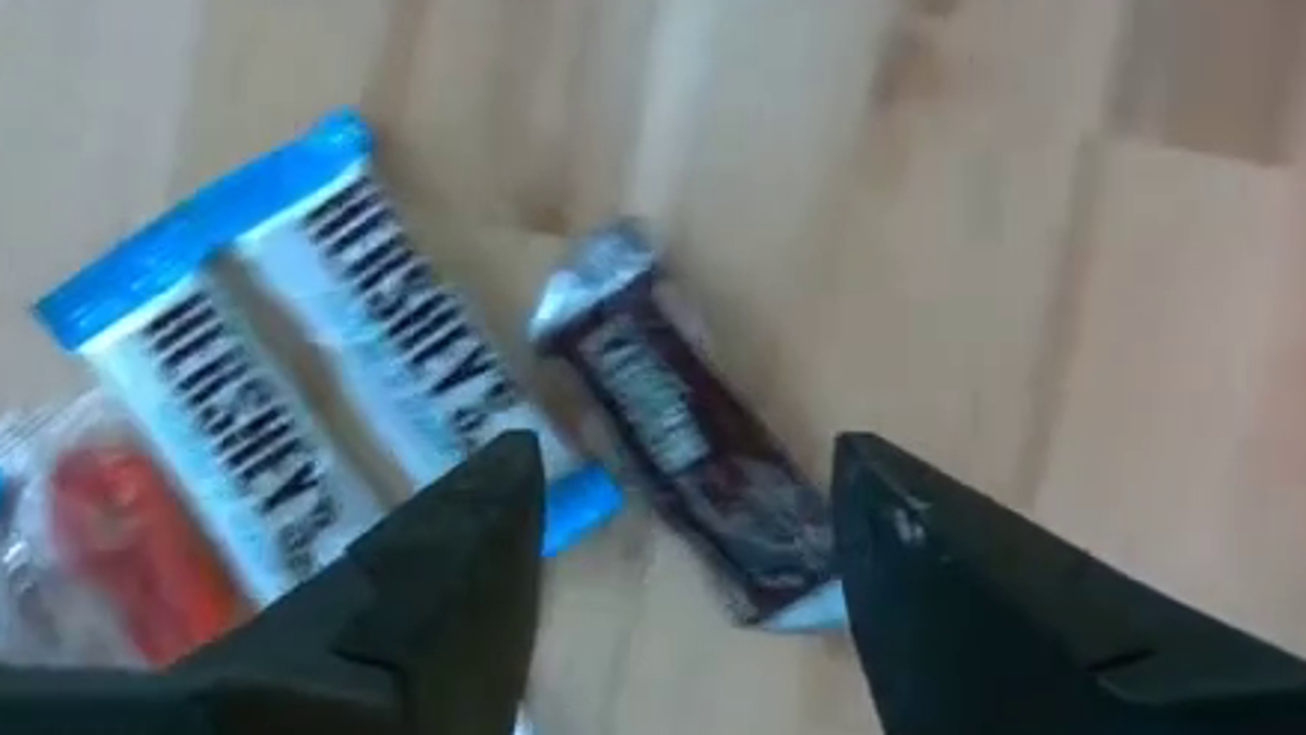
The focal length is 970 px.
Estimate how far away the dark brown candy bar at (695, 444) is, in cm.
18.4
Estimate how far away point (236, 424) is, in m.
0.18
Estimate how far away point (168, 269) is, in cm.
17.7
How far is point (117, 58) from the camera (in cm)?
18.4
